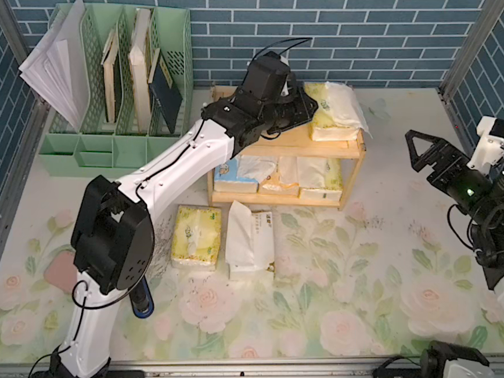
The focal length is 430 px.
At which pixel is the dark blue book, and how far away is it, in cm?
(164, 87), 110.7 cm
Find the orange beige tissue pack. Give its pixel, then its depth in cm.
(273, 183), 96.0 cm
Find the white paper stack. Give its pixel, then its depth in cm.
(57, 74), 92.9 cm
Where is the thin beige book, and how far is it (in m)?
(110, 55), 1.013 m
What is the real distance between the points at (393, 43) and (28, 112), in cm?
104.2
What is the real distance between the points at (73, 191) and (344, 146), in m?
0.622
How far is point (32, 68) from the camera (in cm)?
92.3
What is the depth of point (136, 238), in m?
0.502
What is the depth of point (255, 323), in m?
0.836
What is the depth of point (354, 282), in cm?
88.7
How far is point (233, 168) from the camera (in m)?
0.971
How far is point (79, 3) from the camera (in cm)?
101.8
